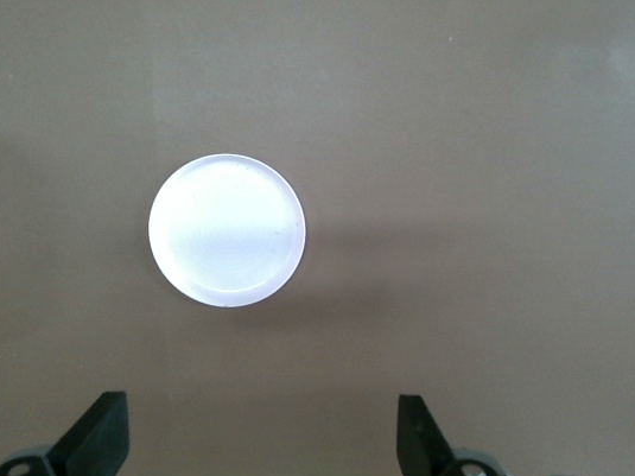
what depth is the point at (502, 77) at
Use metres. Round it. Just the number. 0.55
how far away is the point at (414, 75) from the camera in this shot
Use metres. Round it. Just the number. 0.55
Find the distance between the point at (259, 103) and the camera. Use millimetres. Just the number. 535
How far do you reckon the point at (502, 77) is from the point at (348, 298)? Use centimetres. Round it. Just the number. 33
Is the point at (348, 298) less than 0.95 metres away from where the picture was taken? Yes.
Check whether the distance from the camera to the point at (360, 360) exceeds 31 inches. No.
